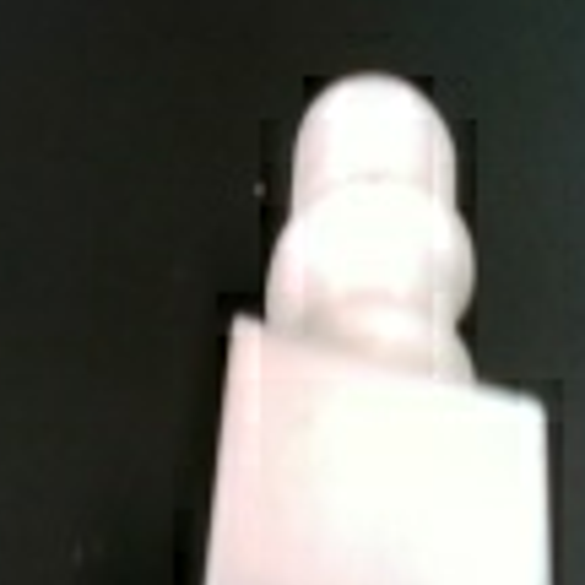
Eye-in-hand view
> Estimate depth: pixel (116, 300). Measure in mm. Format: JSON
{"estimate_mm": 123}
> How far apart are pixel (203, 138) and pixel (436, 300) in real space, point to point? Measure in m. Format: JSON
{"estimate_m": 0.046}
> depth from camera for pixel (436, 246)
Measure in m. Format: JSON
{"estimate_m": 0.103}
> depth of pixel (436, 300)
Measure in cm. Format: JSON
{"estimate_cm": 10.2}
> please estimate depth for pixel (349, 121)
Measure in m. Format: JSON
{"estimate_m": 0.110}
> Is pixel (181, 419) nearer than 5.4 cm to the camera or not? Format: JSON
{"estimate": false}
